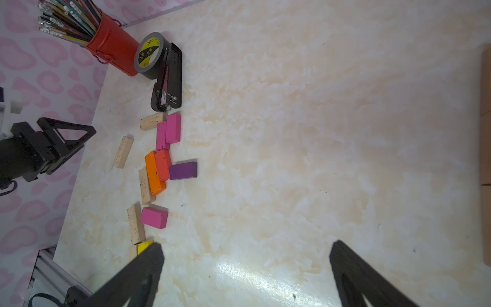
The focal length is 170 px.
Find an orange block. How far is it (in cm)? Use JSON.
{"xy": [157, 186], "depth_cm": 36.3}
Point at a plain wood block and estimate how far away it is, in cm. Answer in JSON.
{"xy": [126, 142], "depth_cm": 43.6}
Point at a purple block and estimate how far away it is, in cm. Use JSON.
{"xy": [183, 171], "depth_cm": 34.3}
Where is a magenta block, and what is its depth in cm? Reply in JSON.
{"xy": [154, 218], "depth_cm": 34.9}
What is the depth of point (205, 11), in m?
0.429
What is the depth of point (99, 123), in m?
0.531
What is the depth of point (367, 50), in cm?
26.1
